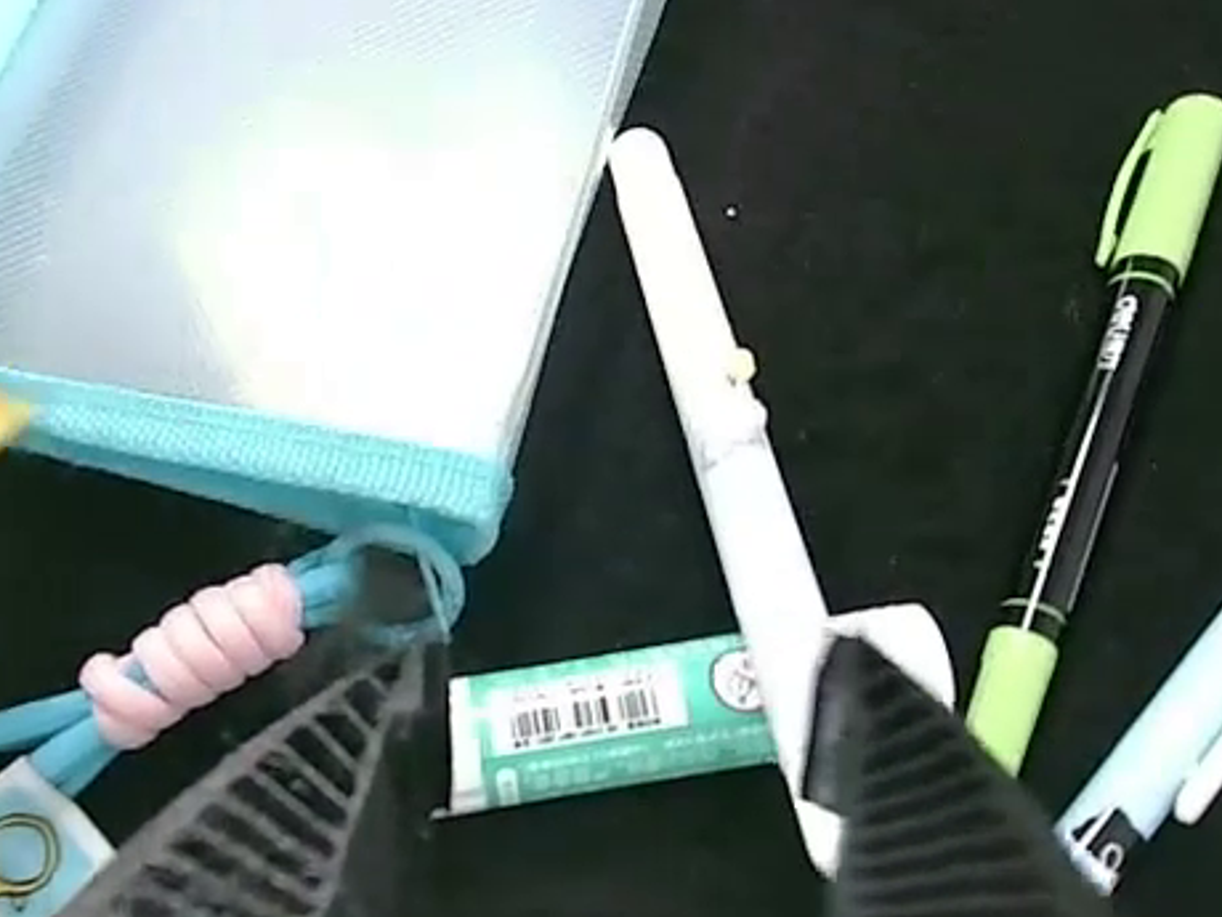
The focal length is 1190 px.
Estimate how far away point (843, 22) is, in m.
0.233
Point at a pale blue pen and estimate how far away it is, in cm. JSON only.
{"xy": [1207, 716], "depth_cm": 17.0}
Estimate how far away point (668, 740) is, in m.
0.171
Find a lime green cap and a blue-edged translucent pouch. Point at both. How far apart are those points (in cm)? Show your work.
Lime green cap: pixel (1183, 139), depth ≈ 20.8 cm
Blue-edged translucent pouch: pixel (251, 160), depth ≈ 22.4 cm
Offset across the image ≈ 16.6 cm
Depth offset = 22.4 - 20.8 = 1.6 cm
Straight-line distance = sqrt(offset across the image^2 + depth offset^2) = sqrt(16.6^2 + 1.6^2) = 16.7 cm
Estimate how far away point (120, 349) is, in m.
0.210
